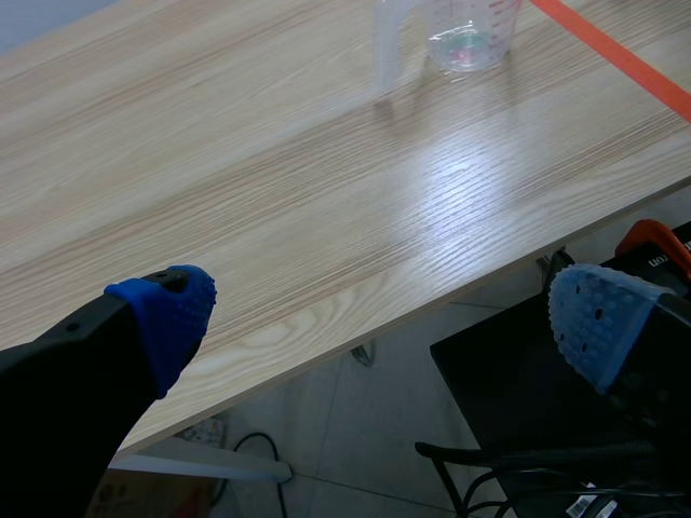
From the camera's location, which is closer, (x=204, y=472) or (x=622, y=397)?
(x=622, y=397)

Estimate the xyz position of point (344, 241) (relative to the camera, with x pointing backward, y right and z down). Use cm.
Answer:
(-32.6, -0.2, -2.0)

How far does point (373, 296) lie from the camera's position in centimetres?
30.0

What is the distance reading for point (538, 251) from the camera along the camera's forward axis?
294 mm

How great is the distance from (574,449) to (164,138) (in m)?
0.504

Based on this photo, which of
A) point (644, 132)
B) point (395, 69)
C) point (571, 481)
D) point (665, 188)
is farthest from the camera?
point (571, 481)

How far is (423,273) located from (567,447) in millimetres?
274

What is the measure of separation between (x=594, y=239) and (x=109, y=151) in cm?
98.7

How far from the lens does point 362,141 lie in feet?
1.211

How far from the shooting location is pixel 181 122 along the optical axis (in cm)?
43.2

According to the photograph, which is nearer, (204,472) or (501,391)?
(501,391)

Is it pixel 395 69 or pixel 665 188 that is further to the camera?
pixel 395 69

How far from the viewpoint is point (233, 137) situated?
406 millimetres

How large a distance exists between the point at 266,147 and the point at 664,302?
0.360 metres

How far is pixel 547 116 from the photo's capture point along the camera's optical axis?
341 mm

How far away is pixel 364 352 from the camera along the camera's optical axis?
1.009m

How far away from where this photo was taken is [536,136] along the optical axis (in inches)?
13.16

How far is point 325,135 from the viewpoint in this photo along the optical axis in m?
0.382

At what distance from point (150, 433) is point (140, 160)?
26.6cm

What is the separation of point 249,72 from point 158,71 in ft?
0.399

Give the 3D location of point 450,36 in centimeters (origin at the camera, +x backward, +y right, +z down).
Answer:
(-35.4, 8.6, -19.5)

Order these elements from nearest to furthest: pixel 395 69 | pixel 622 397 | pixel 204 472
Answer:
pixel 622 397, pixel 395 69, pixel 204 472

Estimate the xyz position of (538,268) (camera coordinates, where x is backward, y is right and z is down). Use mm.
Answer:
(-1036, 466, 2)
